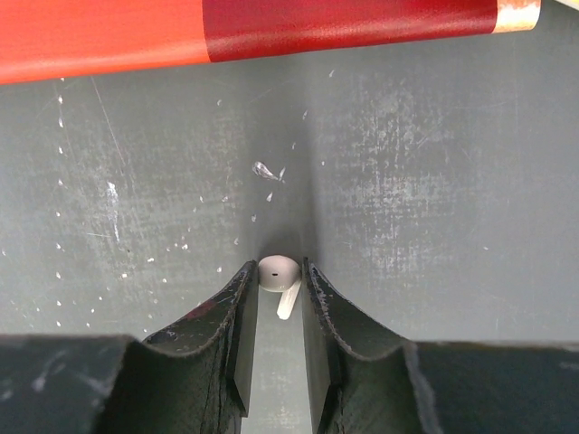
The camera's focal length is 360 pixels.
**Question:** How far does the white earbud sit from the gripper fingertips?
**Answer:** 0.4 centimetres.

